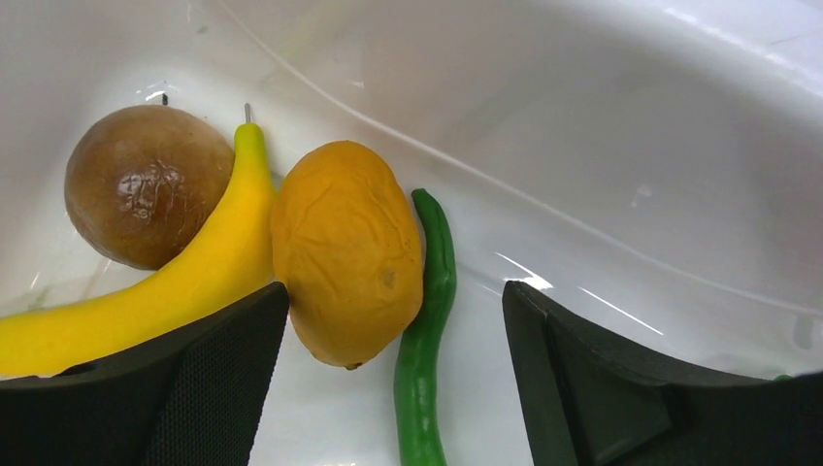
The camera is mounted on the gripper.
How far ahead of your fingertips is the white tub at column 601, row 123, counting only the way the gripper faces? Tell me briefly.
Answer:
Estimated 3.7 inches.
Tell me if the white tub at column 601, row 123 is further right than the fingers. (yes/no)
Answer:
yes
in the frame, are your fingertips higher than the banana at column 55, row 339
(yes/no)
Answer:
Yes.
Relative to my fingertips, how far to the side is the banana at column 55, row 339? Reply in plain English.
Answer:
For the banana at column 55, row 339: 5.5 inches to the left.
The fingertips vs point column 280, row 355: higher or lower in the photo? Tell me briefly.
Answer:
In the photo, the fingertips appear higher than point column 280, row 355.
